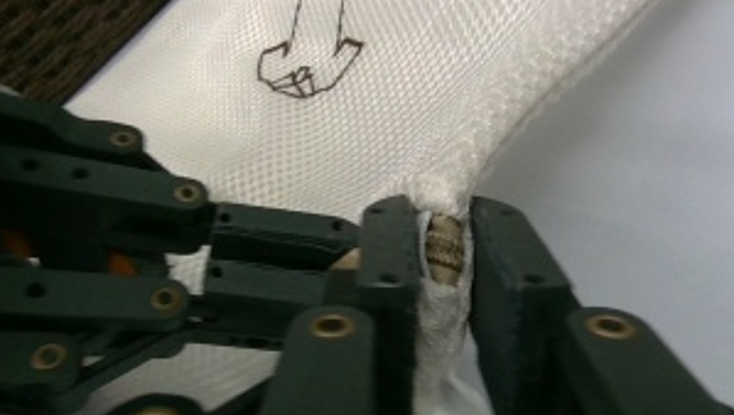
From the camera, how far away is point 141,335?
113 mm

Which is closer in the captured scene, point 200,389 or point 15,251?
point 15,251

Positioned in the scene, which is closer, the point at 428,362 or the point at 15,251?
the point at 428,362

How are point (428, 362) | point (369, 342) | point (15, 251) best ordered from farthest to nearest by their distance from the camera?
point (15, 251)
point (428, 362)
point (369, 342)

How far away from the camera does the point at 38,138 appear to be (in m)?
0.128

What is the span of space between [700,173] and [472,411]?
9.8 cm

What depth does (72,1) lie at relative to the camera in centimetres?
31.3

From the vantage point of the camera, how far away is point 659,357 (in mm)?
61

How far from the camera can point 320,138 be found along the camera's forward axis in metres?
0.212

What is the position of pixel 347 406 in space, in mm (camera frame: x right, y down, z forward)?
(-2, 21, 56)

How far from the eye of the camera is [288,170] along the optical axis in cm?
20.8

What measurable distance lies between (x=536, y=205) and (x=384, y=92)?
0.261 ft

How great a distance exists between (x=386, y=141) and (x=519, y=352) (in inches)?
5.21

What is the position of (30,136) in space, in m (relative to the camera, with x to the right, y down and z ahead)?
(-0.078, -0.017, 0.127)

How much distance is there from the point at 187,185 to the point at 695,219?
135 millimetres

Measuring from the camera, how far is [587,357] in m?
0.061

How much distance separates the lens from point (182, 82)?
0.913ft

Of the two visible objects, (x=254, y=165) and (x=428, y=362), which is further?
(x=254, y=165)

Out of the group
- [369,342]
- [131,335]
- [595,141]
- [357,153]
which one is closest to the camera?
[369,342]

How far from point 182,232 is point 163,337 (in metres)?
0.030

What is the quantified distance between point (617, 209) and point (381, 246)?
98 mm

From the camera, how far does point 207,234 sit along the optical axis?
0.447 ft

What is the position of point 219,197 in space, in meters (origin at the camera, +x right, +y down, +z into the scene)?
(-0.057, -0.004, 0.210)
